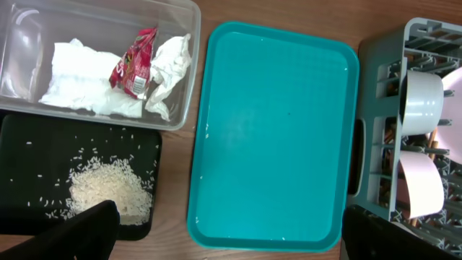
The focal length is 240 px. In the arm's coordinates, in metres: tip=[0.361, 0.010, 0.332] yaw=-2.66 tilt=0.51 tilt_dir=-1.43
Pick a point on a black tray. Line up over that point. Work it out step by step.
Black tray: at (29, 145)
Where the gripper would land: (197, 153)
Error right in the image ~ -0.277 m
Error up in the image ~ 0.014 m
Image right, in the arm's axes = (cos(yaw), sin(yaw)) = (cos(-2.66), sin(-2.66)) = (-0.886, -0.463)
Image up, in the arm's axes = (-sin(yaw), cos(yaw)) = (0.463, -0.886)
Move = error right * image right + error up * image up = -0.277 * (-0.886, -0.463) + 0.014 * (0.463, -0.886) = (0.252, 0.116) m
New position = tip + move = (0.361, 0.010) + (0.252, 0.116) = (0.613, 0.126) m
Distance to move = sqrt(0.252**2 + 0.116**2) = 0.277 m
Lined up before moving (within 0.02 m)? 0.277 >= 0.02, so no
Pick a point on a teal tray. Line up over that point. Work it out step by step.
Teal tray: at (274, 130)
Where the gripper would land: (197, 153)
Error right in the image ~ 0.146 m
Error up in the image ~ 0.043 m
Image right, in the arm's axes = (cos(yaw), sin(yaw)) = (cos(-2.66), sin(-2.66)) = (-0.886, -0.463)
Image up, in the arm's axes = (-sin(yaw), cos(yaw)) = (0.463, -0.886)
Move = error right * image right + error up * image up = 0.146 * (-0.886, -0.463) + 0.043 * (0.463, -0.886) = (-0.109, -0.106) m
New position = tip + move = (0.361, 0.010) + (-0.109, -0.106) = (0.252, -0.096) m
Distance to move = sqrt((-0.109)**2 + (-0.106)**2) = 0.152 m
Lined up before moving (within 0.02 m)? 0.152 >= 0.02, so no
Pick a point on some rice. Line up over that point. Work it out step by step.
Rice: at (109, 191)
Where the gripper would land: (197, 153)
Error right in the image ~ -0.149 m
Error up in the image ~ -0.063 m
Image right, in the arm's axes = (cos(yaw), sin(yaw)) = (cos(-2.66), sin(-2.66)) = (-0.886, -0.463)
Image up, in the arm's axes = (-sin(yaw), cos(yaw)) = (0.463, -0.886)
Move = error right * image right + error up * image up = -0.149 * (-0.886, -0.463) + (-0.063) * (0.463, -0.886) = (0.103, 0.125) m
New position = tip + move = (0.361, 0.010) + (0.103, 0.125) = (0.464, 0.135) m
Distance to move = sqrt(0.103**2 + 0.125**2) = 0.162 m
Lined up before moving (within 0.02 m)? 0.162 >= 0.02, so no
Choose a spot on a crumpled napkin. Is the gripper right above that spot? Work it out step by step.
Crumpled napkin: at (80, 80)
Where the gripper would land: (197, 153)
Error right in the image ~ -0.191 m
Error up in the image ~ 0.120 m
Image right, in the arm's axes = (cos(yaw), sin(yaw)) = (cos(-2.66), sin(-2.66)) = (-0.886, -0.463)
Image up, in the arm's axes = (-sin(yaw), cos(yaw)) = (0.463, -0.886)
Move = error right * image right + error up * image up = -0.191 * (-0.886, -0.463) + 0.120 * (0.463, -0.886) = (0.225, -0.018) m
New position = tip + move = (0.361, 0.010) + (0.225, -0.018) = (0.586, -0.008) m
Distance to move = sqrt(0.225**2 + (-0.018)**2) = 0.226 m
Lined up (within 0.02 m)? 0.226 >= 0.02, so no
